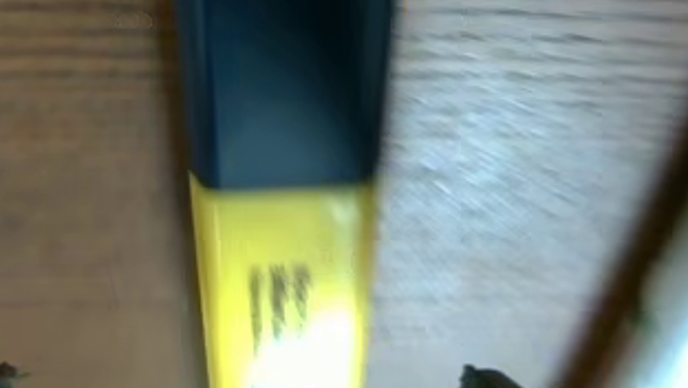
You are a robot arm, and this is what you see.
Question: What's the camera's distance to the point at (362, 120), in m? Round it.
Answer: ~0.09 m.

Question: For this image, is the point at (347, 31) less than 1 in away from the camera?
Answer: No.

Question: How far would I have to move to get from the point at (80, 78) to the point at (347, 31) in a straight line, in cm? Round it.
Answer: ~4 cm.

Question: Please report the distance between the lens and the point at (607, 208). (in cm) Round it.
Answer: ~12 cm.

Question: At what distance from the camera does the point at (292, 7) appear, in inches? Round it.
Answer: ~3 in.

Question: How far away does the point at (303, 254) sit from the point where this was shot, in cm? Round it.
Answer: ~10 cm.

